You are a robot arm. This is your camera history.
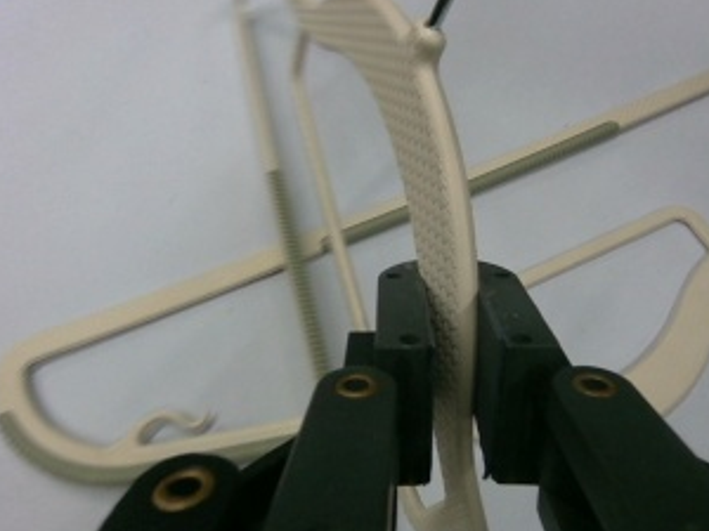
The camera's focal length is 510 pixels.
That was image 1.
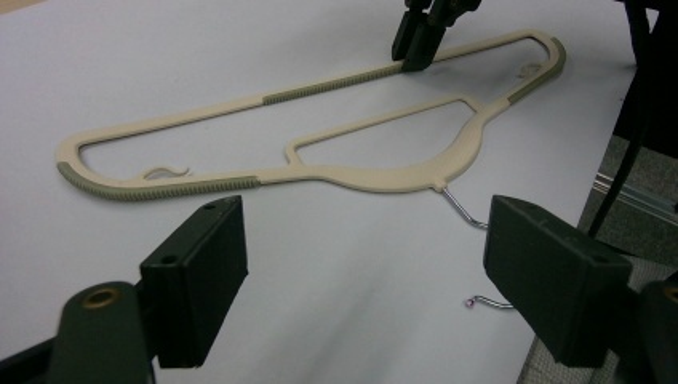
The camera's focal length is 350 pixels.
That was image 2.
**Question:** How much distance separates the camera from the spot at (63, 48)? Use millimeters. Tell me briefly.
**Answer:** Close to 287mm.

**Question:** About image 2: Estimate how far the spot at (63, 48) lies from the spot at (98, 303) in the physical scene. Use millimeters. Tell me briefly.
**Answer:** Close to 323mm.

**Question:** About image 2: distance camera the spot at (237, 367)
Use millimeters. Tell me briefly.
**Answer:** Roughly 149mm from the viewpoint.

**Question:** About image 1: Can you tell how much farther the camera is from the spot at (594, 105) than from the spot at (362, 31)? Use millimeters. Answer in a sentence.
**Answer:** Depth difference is 142mm.

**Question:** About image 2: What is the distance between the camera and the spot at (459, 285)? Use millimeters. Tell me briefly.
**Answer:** Roughly 181mm.

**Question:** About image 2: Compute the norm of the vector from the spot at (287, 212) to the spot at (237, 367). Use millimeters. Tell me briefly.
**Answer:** Around 84mm.

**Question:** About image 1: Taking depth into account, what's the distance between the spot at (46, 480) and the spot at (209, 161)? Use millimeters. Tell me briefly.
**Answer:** Estimated: 146mm.

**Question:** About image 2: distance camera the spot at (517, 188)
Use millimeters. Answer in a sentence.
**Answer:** I'd say 227mm.

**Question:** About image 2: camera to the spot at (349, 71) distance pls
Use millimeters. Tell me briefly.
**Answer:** 296mm or so.

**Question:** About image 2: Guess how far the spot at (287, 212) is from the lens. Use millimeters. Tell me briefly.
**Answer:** Around 201mm.

